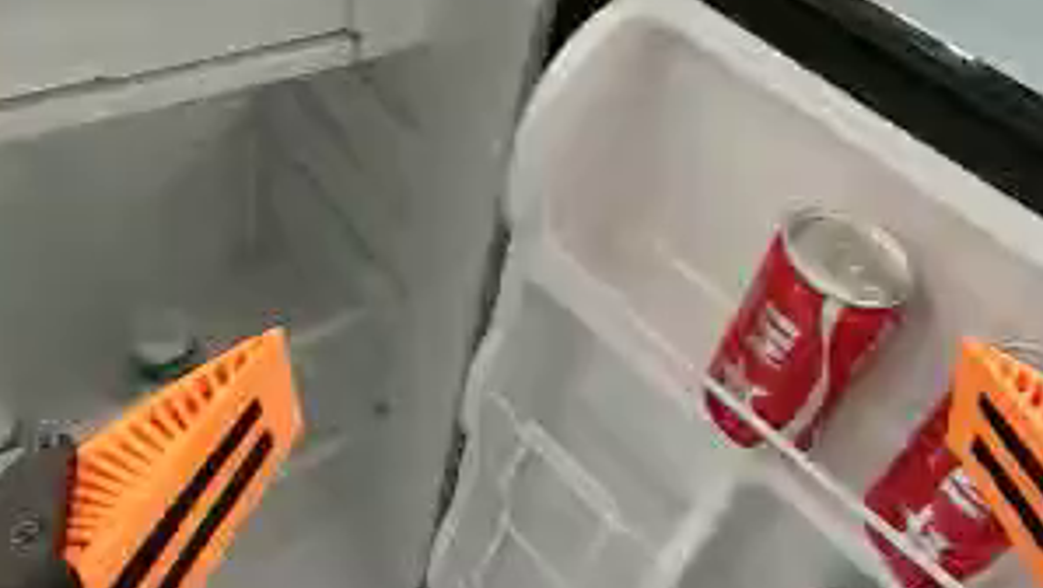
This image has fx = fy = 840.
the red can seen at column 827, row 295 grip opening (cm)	5
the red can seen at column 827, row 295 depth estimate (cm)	30
